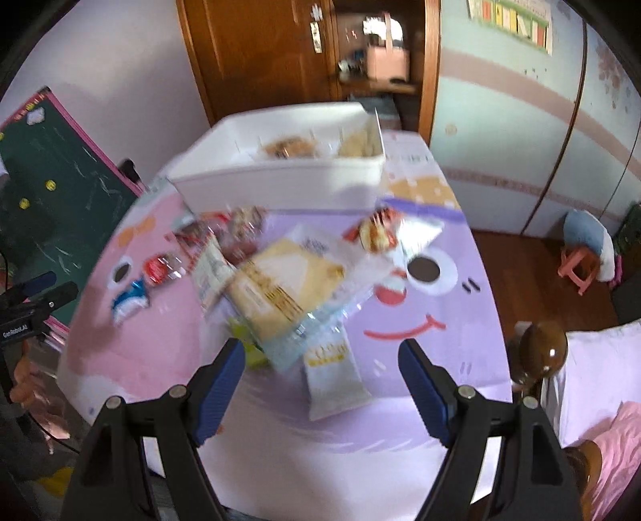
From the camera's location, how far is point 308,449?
17.2 cm

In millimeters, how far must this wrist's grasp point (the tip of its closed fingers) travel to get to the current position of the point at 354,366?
78

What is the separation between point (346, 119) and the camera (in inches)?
16.17

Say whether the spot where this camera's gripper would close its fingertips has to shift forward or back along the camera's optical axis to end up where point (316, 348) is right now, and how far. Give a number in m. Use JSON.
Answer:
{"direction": "forward", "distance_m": 0.074}

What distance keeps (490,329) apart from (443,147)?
35.75 inches

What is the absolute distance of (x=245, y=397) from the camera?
203 mm

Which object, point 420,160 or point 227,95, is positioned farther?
point 227,95

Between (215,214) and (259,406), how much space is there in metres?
0.290

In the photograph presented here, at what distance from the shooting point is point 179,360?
0.746ft

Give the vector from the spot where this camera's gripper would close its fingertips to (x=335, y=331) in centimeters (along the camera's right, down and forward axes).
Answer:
(1.1, 1.2, 8.2)

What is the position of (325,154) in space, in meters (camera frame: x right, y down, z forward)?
(0.008, -0.236, 0.433)

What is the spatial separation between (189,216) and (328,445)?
0.393 metres

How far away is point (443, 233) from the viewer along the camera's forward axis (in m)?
0.294

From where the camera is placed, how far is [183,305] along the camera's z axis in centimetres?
26.9

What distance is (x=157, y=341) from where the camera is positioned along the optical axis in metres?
0.243

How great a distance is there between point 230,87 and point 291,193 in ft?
4.893

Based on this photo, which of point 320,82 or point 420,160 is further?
point 320,82

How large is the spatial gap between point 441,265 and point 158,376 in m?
0.357

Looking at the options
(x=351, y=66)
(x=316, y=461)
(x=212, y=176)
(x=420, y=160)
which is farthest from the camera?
(x=351, y=66)

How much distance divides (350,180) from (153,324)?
0.306 m

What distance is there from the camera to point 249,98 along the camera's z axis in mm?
1224

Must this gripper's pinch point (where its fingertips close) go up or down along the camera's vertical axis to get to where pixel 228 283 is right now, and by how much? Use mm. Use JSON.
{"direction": "up", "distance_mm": 29}

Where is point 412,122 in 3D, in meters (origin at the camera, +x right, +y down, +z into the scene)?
(0.376, -0.633, 0.815)

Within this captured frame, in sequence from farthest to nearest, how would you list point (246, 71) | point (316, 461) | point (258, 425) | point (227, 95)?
point (227, 95) > point (246, 71) > point (258, 425) > point (316, 461)

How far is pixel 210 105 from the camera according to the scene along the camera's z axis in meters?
1.241

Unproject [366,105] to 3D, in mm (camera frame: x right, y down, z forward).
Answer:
(239, -913, 1062)

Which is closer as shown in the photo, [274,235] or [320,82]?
[274,235]
